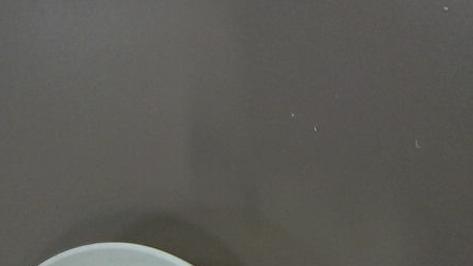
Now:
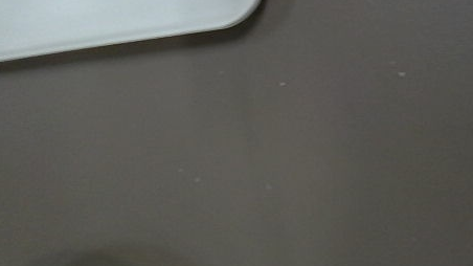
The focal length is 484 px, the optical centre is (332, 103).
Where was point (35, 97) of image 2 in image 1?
[110, 16]
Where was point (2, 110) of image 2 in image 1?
[68, 30]
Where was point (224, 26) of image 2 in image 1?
out of view
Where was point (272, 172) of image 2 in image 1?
[421, 124]
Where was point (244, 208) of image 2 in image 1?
[377, 170]
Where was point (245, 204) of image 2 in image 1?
[379, 165]
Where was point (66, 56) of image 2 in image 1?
out of view
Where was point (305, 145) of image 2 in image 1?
[472, 89]
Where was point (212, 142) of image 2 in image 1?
[339, 81]
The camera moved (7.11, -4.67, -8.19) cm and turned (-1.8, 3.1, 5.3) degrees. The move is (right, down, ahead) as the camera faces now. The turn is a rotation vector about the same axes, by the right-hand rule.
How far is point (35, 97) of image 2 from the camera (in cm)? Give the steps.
Same point in image 1: (110, 16)
Lens distortion: small
With the camera's turn undone = (110, 16) rotated by (1.8, -3.1, -5.3) degrees = (68, 20)
Shift in y = 20 - 97 = -77 px
Pixels from centre = 20 - 103 = -83 px
Depth = (focal length × move down - pixels from centre × move ahead) / shift = (484 × (-4.67) - (-83) × (-8.19)) / (-77) = (-2260.28 - 679.77) / (-77) = -2940.05 / (-77) = 38.2 cm
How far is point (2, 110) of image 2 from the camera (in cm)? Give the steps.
Same point in image 1: (68, 30)
Lens distortion: small
With the camera's turn undone = (68, 30) rotated by (1.8, -3.1, -5.3) degrees = (25, 39)
Shift in y = 39 - 110 = -71 px
Pixels from centre = 39 - 103 = -64 px
Depth = (focal length × move down - pixels from centre × move ahead) / shift = (484 × (-4.67) - (-64) × (-8.19)) / (-71) = (-2260.28 - 524.16) / (-71) = -2784.44 / (-71) = 39.2 cm
